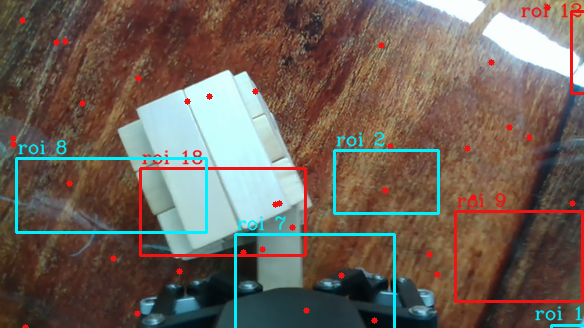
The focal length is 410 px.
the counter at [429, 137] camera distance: 29.9 centimetres
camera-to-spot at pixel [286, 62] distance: 31.1 centimetres
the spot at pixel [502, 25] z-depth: 30.4 centimetres
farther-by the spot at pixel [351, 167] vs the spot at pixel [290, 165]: 8.4 centimetres
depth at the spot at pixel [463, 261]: 29.0 centimetres
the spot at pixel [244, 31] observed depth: 31.6 centimetres
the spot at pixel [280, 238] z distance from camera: 24.2 centimetres
